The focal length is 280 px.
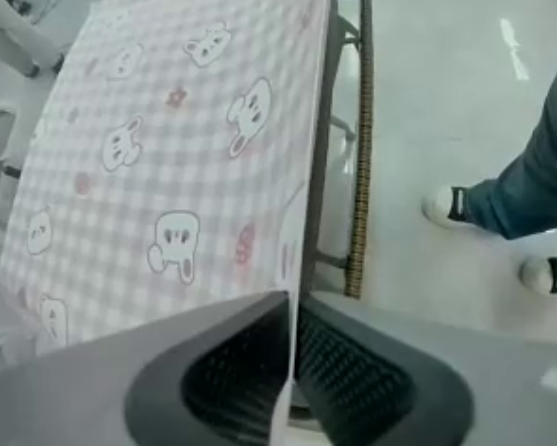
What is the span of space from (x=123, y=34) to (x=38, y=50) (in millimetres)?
1980

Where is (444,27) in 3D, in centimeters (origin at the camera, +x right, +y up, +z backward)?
(70.5, 77.7, -89.2)

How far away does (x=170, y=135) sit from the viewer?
1.201 feet

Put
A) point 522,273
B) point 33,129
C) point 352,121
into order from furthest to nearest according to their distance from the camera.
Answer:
1. point 33,129
2. point 522,273
3. point 352,121

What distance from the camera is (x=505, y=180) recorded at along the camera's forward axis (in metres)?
0.61

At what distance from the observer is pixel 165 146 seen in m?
0.37

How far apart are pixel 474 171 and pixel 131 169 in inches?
38.83

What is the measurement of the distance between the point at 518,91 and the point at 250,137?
111.1 centimetres

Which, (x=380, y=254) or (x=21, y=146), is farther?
(x=21, y=146)

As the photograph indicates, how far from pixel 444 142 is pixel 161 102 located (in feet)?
2.96

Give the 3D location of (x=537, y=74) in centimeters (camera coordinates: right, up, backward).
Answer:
(102.8, 51.8, -77.6)

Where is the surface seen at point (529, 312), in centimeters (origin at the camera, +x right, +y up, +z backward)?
(78.5, -33.1, -74.8)

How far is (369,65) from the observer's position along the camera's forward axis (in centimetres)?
30.6

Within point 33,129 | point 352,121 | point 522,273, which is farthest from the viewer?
point 33,129

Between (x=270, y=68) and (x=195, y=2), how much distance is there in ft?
0.81

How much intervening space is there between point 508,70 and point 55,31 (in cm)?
317.8

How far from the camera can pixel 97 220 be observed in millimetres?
382

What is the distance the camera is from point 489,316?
784 mm

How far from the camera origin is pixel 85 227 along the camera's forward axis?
386 mm

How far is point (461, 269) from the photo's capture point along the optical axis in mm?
824

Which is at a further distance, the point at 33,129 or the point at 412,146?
the point at 33,129

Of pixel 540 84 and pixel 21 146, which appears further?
pixel 21 146

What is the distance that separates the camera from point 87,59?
45.5 cm
